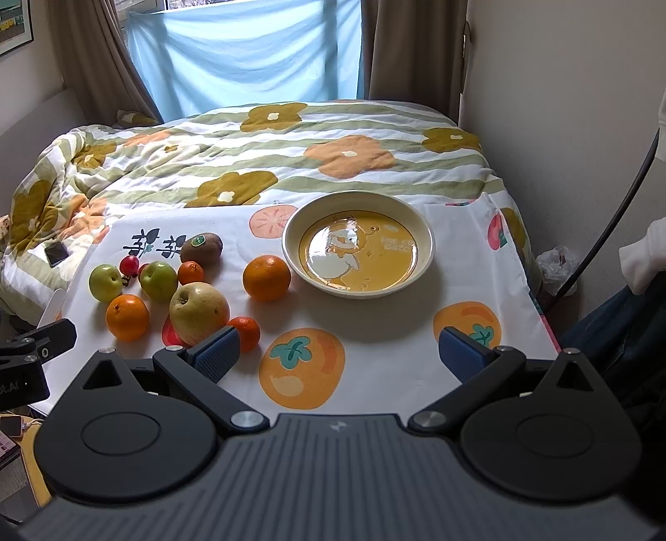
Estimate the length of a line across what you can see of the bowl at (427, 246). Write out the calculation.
Physical size ~ 19.6 cm
Opposite edges: (281, 245), (433, 245)
Apparent size = 433 - 281 = 152 px
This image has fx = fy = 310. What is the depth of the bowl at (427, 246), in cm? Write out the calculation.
Depth = focal length * physical size / apparent size = 310 * 19.6 / 152 = 40.0 cm
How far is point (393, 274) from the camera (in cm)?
38.9
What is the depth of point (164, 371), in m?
0.072
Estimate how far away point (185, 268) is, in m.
0.371
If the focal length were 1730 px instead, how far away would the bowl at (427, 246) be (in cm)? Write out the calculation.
Depth = focal length * physical size / apparent size = 1730 * 19.6 / 152 = 223.1 cm
